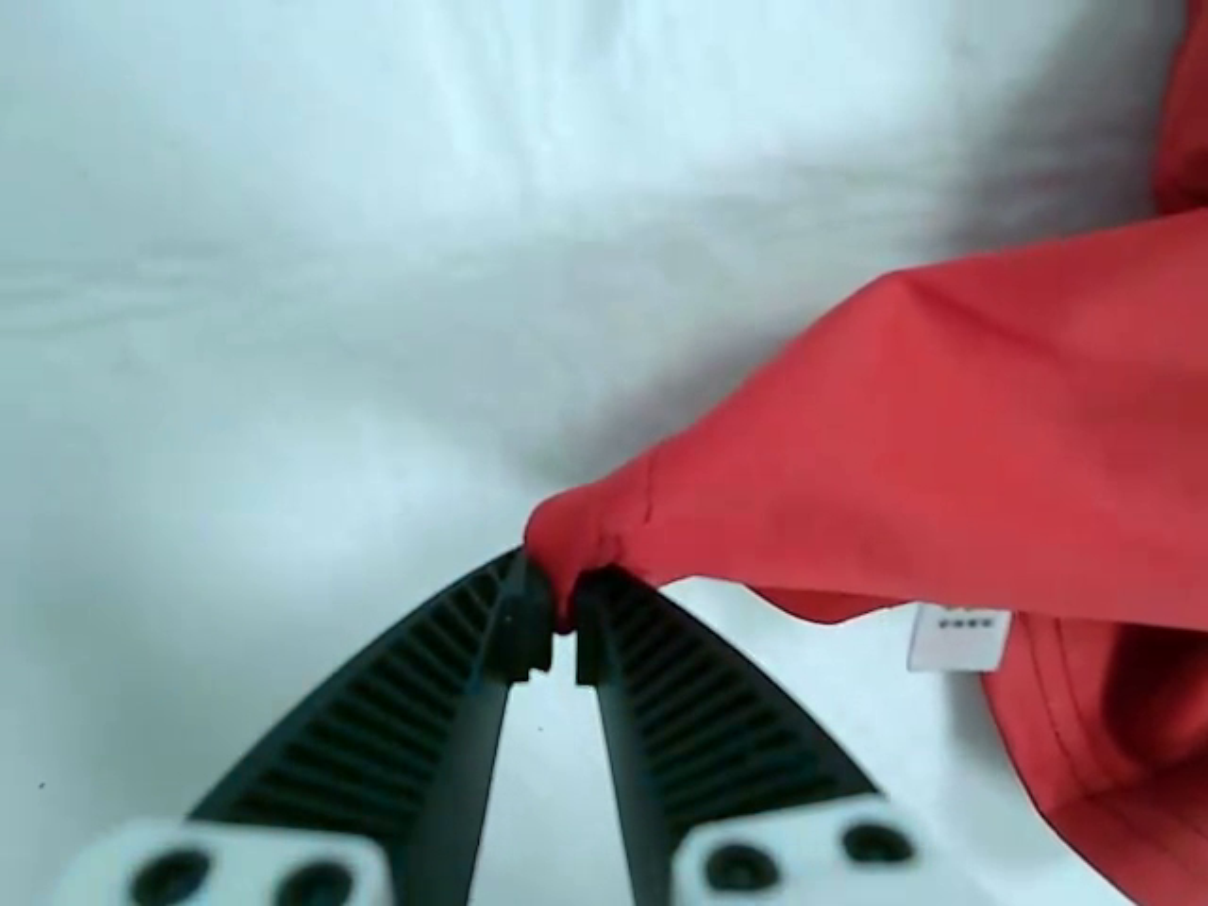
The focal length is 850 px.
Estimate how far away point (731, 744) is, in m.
0.09
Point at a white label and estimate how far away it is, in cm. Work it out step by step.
Pixel: (954, 640)
Edge pixels: (912, 636), (1004, 645)
Apparent size = sqrt((1004 - 912)^2 + (645 - 636)^2) = 92 px
True size: about 2.0 cm
Distance from the camera = focal length * true size / apparent size = 850 * 2.0 / 92 = 18.5 cm
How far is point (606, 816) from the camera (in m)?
0.20
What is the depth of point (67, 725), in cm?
20.1
